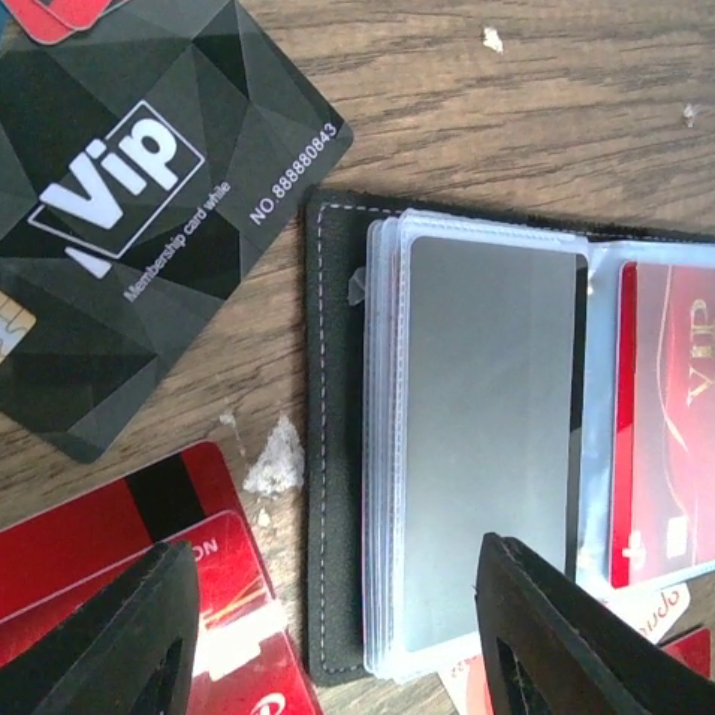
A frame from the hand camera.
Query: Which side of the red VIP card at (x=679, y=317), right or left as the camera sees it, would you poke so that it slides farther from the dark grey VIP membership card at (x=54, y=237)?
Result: left
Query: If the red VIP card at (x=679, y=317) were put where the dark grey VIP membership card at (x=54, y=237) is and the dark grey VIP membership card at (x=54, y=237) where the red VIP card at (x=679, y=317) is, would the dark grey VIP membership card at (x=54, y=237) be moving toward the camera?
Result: no
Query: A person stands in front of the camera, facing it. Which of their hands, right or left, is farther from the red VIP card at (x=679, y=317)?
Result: right
